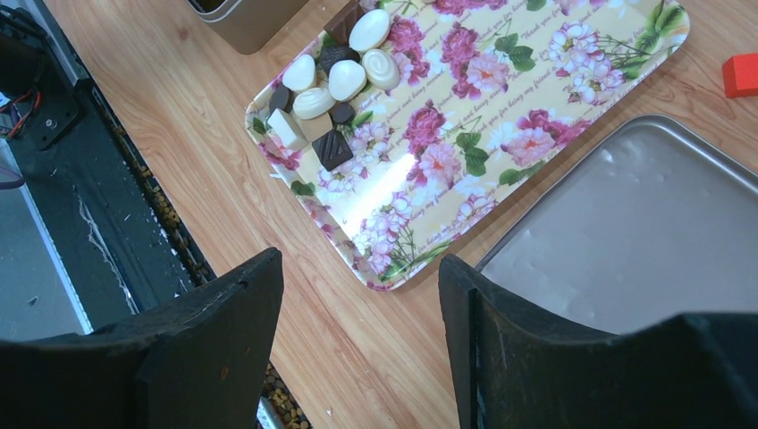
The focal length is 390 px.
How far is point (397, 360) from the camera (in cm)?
29.4
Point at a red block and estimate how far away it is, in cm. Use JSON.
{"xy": [735, 73], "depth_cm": 24.9}
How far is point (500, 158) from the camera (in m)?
0.291
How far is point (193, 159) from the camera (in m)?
0.378
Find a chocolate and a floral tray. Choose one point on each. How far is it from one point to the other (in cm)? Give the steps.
Chocolate: pixel (330, 147), depth ~ 31.6 cm
Floral tray: pixel (519, 67), depth ~ 29.6 cm
Offset across the image ~ 16.0 cm
Depth offset = 31.6 - 29.6 = 2.0 cm
Distance = sqrt(offset across the image**2 + depth offset**2) = sqrt(16.0**2 + 2.0**2) = 16.1 cm
